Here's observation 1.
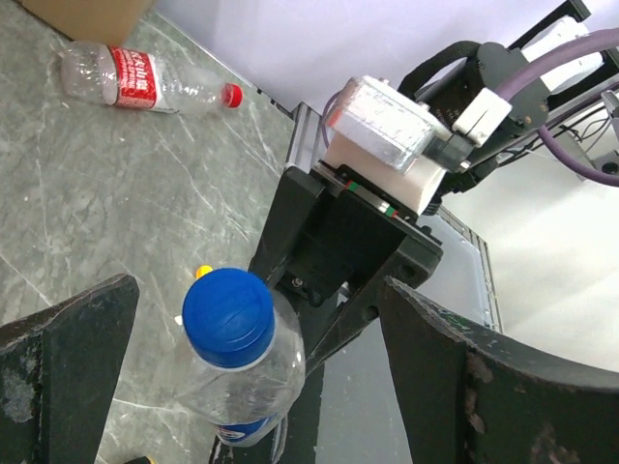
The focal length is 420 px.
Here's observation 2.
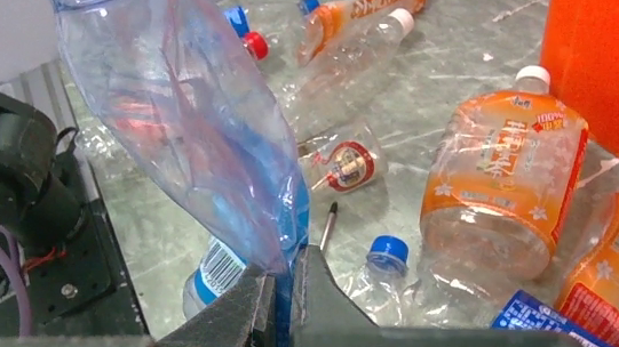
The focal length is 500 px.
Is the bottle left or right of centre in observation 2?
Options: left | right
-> right
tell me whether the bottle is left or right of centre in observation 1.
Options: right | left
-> left
